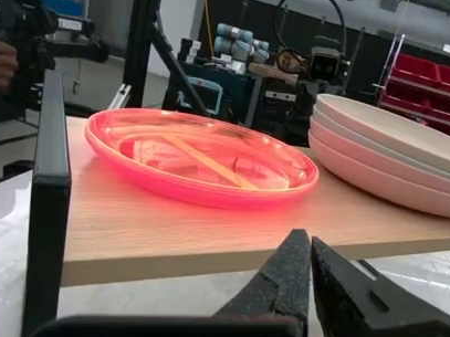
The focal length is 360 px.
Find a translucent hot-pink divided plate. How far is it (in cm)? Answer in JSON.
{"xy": [205, 161], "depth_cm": 25.0}
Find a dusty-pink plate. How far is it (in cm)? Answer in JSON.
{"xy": [418, 197], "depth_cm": 26.3}
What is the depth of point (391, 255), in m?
0.223
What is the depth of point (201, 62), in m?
2.779
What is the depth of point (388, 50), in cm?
402.9
